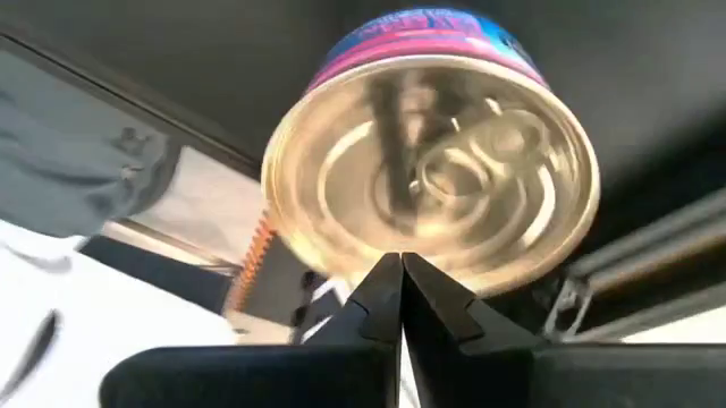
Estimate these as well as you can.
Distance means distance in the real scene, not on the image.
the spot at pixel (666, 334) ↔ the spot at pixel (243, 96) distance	24.3 centimeters.
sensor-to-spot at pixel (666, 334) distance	19.7 centimeters.
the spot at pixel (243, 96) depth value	14.3 centimeters.
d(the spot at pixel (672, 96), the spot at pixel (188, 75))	16.6 centimeters.
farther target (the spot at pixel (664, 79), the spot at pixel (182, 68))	The spot at pixel (182, 68).
